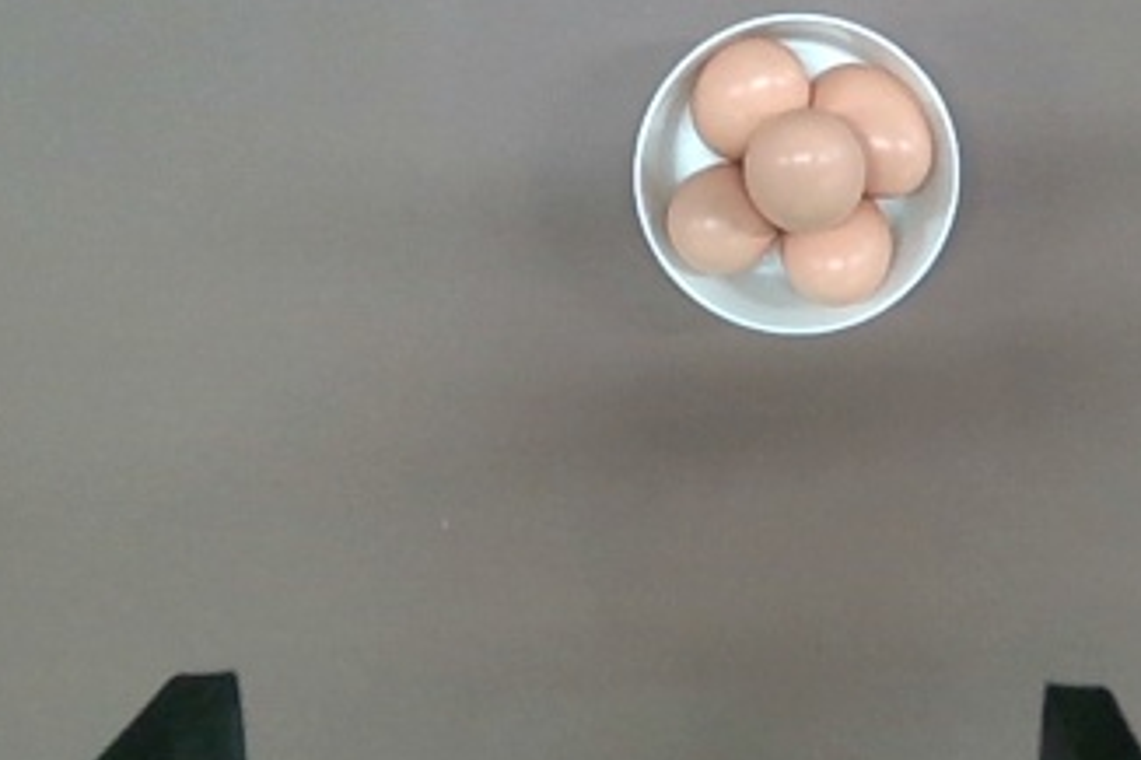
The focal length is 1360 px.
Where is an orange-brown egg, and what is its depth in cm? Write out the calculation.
Position in the image: (862, 92)
Endpoints: (842, 66), (918, 188)
Size in pixels = √((918 - 842)² + (188 - 66)²) = 144 px
True size ≈ 5.3 cm
Depth = focal length × true size / size in pixels = 1360 × 5.3 / 144 = 50.1 cm
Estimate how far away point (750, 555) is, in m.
0.578
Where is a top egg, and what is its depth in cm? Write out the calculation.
Position in the image: (754, 82)
Endpoints: (698, 126), (793, 55)
Size in pixels = √((793 - 698)² + (126 - 55)²) = 119 px
True size ≈ 4.3 cm
Depth = focal length × true size / size in pixels = 1360 × 4.3 / 119 = 49.1 cm
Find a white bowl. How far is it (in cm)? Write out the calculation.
Position in the image: (754, 299)
Endpoints: (635, 175), (957, 175)
Size in pixels = 957 - 635 = 322 px
True size ≈ 12.0 cm
Depth = focal length × true size / size in pixels = 1360 × 12.0 / 322 = 50.7 cm
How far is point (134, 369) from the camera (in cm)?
56.2
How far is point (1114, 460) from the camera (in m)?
0.569
